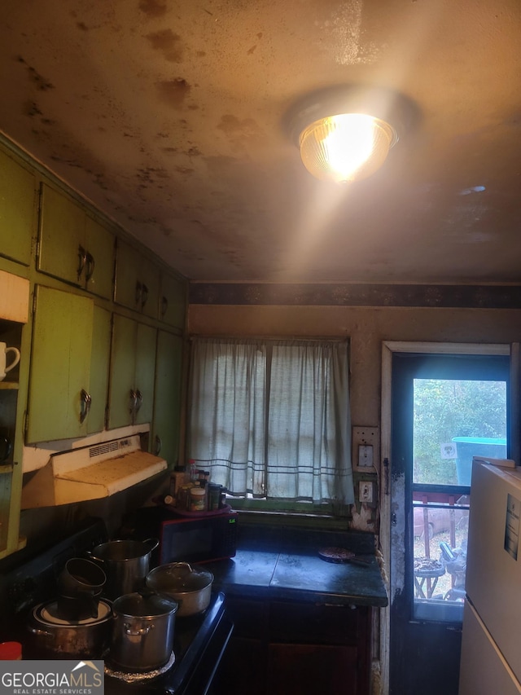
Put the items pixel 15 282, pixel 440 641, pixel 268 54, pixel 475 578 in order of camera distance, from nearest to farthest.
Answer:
1. pixel 268 54
2. pixel 15 282
3. pixel 475 578
4. pixel 440 641

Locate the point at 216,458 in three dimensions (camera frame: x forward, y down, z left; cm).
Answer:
(307, 71, 28)

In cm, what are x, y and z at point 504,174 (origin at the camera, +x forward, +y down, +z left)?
(152, -55, -78)

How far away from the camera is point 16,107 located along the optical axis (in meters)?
1.26

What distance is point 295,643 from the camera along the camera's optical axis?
241cm

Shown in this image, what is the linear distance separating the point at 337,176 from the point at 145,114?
539 millimetres

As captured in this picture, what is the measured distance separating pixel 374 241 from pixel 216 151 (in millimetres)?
1064

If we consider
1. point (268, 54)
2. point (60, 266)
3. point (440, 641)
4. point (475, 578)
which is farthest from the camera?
point (440, 641)

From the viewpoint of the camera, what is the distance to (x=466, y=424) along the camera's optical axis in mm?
3020

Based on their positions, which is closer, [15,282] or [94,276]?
[15,282]

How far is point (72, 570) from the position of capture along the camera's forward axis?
1857 mm

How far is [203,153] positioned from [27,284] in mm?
678

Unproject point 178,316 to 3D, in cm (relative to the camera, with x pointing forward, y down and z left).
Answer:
(308, -20, 53)

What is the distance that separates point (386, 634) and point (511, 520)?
146 cm

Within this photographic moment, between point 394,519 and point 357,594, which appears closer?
point 357,594

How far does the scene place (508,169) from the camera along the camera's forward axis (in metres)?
1.48

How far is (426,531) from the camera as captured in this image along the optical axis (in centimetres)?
302

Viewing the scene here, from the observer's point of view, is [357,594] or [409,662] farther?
[409,662]

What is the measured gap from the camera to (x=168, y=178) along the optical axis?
165 centimetres

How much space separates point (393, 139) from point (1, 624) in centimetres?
201

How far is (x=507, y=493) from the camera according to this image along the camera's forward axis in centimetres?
197

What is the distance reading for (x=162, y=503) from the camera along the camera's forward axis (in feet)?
8.88

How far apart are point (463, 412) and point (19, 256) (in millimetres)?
2643
